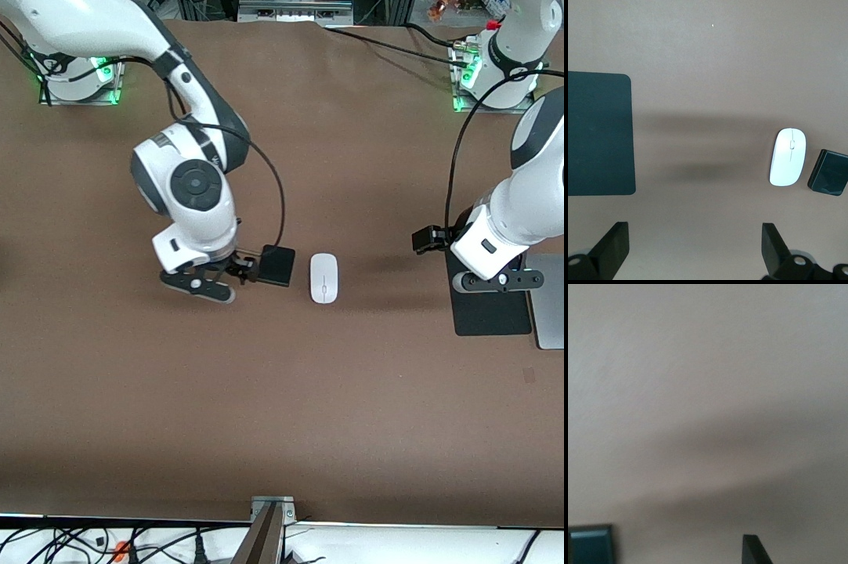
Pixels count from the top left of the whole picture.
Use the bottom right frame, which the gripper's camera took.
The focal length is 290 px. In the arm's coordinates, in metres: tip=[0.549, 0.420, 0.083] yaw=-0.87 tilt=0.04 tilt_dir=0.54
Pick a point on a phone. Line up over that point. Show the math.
Phone: at (582, 563)
Spot straight below the gripper: (664, 497)
Gap right in the image ~ -0.068 m
Gap up in the image ~ -0.050 m
Image right, in the arm's axes = (cos(yaw), sin(yaw)) = (cos(-0.87), sin(-0.87)) = (0.645, -0.764)
Image up, in the arm's axes = (-sin(yaw), cos(yaw)) = (0.764, 0.645)
Move = gap right * image right + gap up * image up = -0.068 * (0.645, -0.764) + (-0.050) * (0.764, 0.645) = (-0.082, 0.020) m
New position = tip + move = (0.549, 0.420) + (-0.082, 0.020) = (0.467, 0.440) m
Length of the move = sqrt((-0.082)**2 + 0.020**2) = 0.084 m
Lined up to begin with (within 0.02 m)? 0.084 >= 0.02, so no
